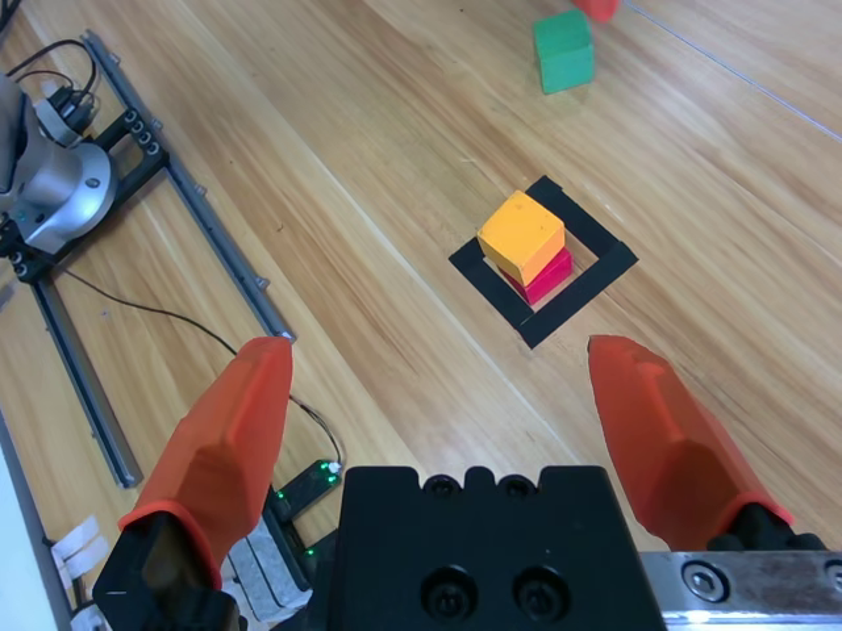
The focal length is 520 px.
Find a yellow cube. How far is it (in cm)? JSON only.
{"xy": [521, 237], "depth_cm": 32.4}
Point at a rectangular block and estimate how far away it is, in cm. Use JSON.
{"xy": [557, 272], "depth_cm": 36.3}
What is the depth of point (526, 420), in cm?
37.1
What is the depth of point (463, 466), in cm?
37.6
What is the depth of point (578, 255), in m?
0.390
